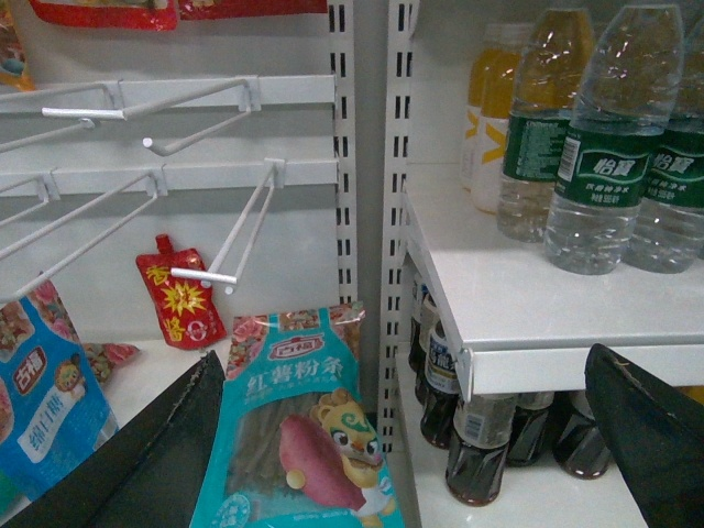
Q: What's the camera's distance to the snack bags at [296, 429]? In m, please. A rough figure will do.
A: 0.47 m
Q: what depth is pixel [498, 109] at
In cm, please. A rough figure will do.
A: 42 cm
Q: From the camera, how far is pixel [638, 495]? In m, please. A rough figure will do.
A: 0.09 m
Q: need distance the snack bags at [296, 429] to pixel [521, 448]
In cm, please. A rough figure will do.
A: 27 cm
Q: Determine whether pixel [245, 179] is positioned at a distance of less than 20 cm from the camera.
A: Nope
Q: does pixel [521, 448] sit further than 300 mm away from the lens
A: Yep
